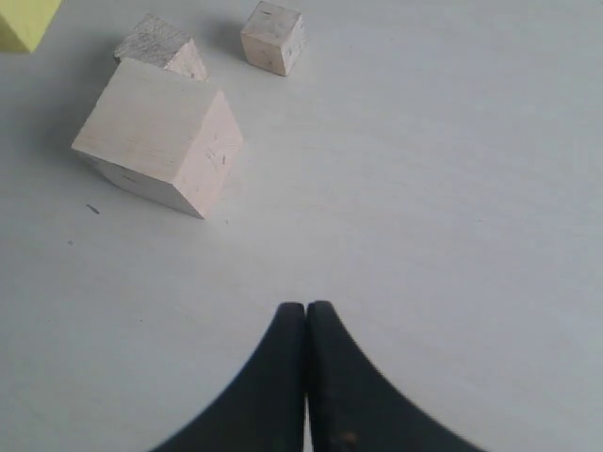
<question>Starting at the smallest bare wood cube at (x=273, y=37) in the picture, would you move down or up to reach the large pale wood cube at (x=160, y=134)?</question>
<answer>down</answer>
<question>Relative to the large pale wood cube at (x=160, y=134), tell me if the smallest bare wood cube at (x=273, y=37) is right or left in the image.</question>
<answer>right</answer>
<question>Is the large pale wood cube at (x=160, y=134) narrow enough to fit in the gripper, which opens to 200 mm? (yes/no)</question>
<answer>yes</answer>
